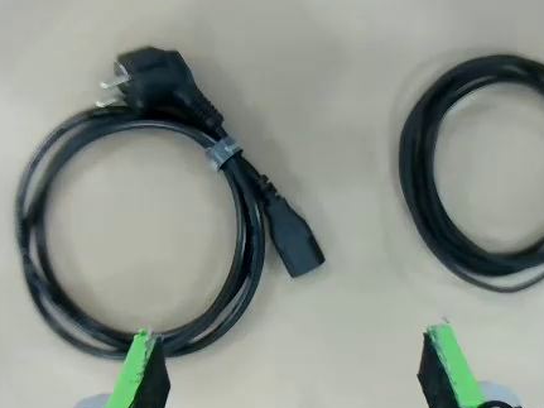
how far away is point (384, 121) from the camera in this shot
27 cm
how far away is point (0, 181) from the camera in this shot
27 cm
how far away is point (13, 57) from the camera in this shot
27 cm
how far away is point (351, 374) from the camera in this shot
27 cm
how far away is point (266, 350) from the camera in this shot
27 cm
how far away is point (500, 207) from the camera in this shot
27 cm
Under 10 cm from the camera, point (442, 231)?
no
